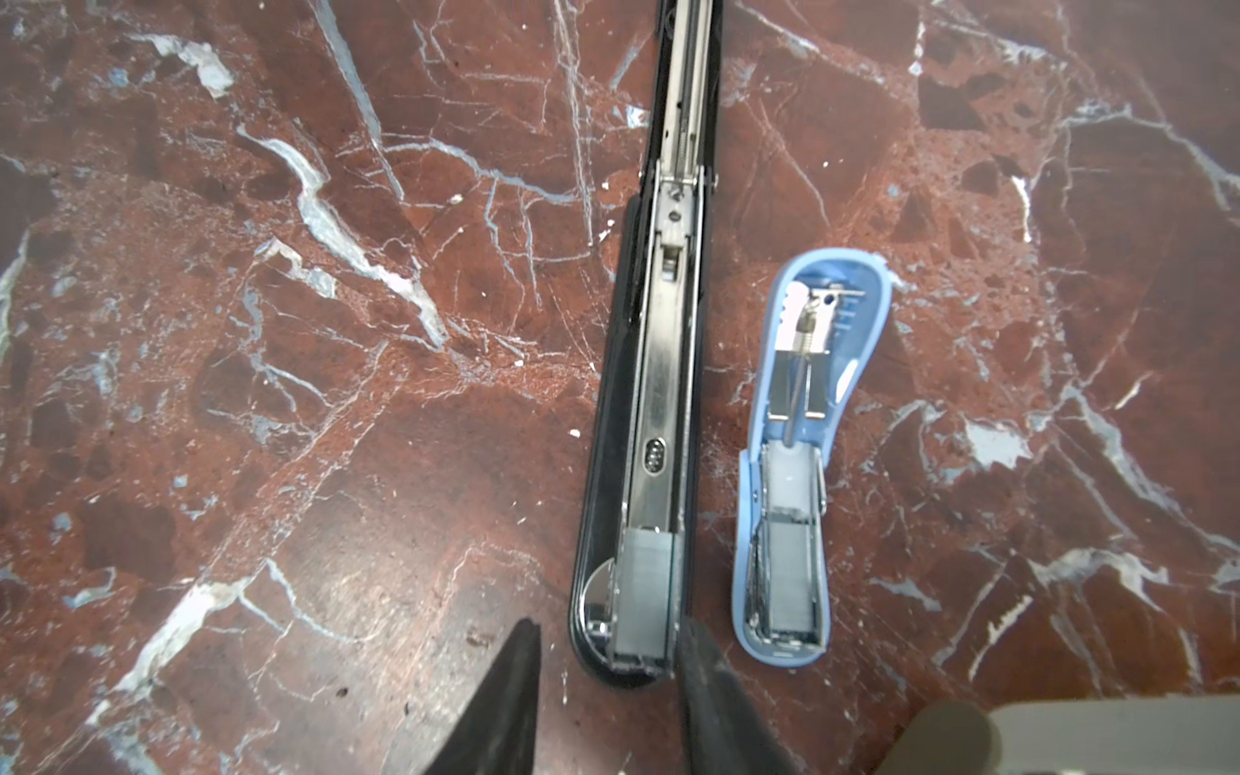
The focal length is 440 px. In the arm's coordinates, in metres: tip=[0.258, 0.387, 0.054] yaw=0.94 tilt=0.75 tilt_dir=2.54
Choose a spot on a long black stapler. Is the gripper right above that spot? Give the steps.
Long black stapler: pixel (644, 402)
Where the gripper would land: (600, 627)
Offset right in the image ≈ 0.012 m
Offset up in the image ≈ 0.053 m
Image right, in the arm's axes = (cos(yaw), sin(yaw)) = (cos(0.94), sin(0.94)) = (0.590, 0.808)
Image up, in the arm's axes = (-sin(yaw), cos(yaw)) = (-0.808, 0.590)
Move = offset right · image right + offset up · image up = 0.012 · (0.590, 0.808) + 0.053 · (-0.808, 0.590) = (-0.036, 0.041) m
New position = tip + move = (0.258, 0.387) + (-0.036, 0.041) = (0.222, 0.428) m
Length of the move = √((-0.036)² + 0.041²) = 0.055 m
Lined up (within 0.02 m)? 0.055 ≥ 0.02, so no
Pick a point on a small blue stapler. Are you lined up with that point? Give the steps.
Small blue stapler: pixel (798, 470)
Where the gripper would land: (600, 627)
Offset right in the image ≈ 0.059 m
Offset up in the image ≈ 0.037 m
Image right, in the arm's axes = (cos(yaw), sin(yaw)) = (cos(0.94), sin(0.94)) = (0.590, 0.808)
Image up, in the arm's axes = (-sin(yaw), cos(yaw)) = (-0.808, 0.590)
Move = offset right · image right + offset up · image up = 0.059 · (0.590, 0.808) + 0.037 · (-0.808, 0.590) = (0.005, 0.070) m
New position = tip + move = (0.258, 0.387) + (0.005, 0.070) = (0.263, 0.457) m
Length of the move = √(0.005² + 0.070²) = 0.070 m
Lined up (within 0.02 m)? 0.070 ≥ 0.02, so no
